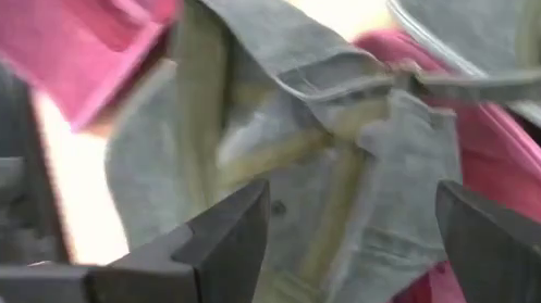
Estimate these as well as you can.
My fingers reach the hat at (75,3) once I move 8.2 inches left, 2.4 inches up and 8.2 inches forward.
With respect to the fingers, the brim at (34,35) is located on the left.
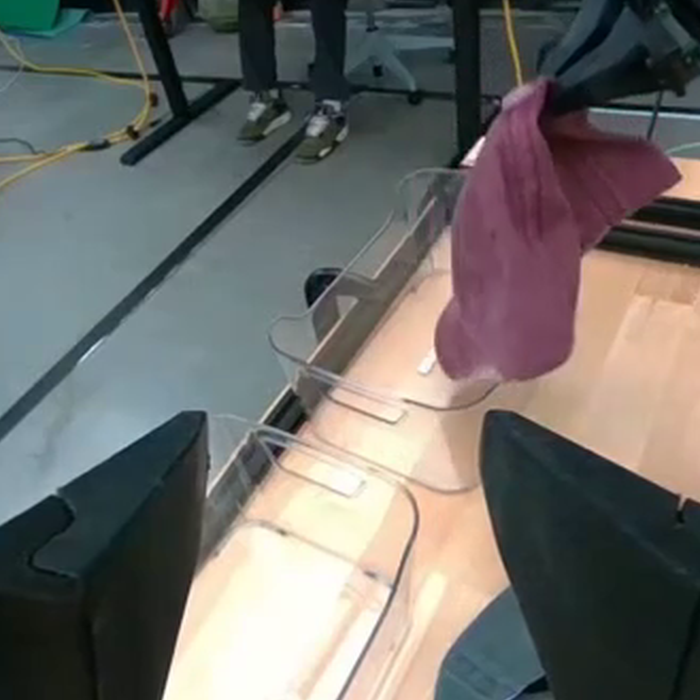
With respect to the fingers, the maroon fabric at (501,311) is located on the right.
